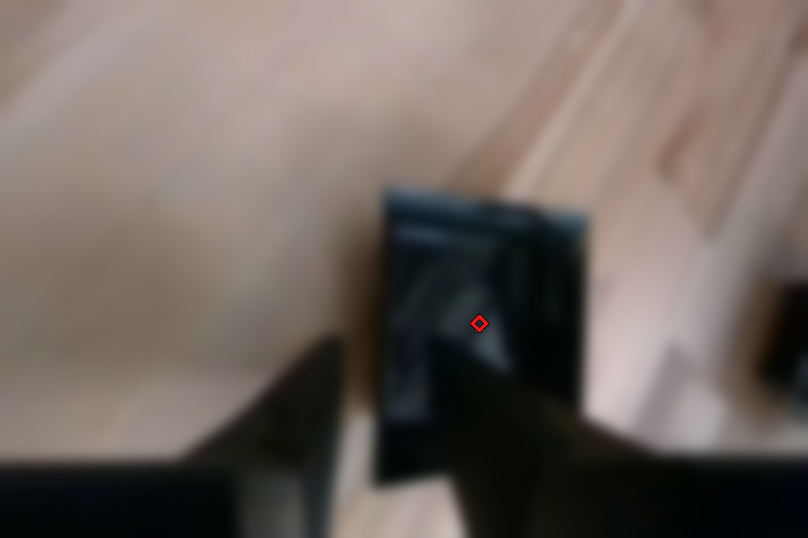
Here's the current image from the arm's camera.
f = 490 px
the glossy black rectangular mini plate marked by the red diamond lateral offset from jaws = right: 2.5 centimetres
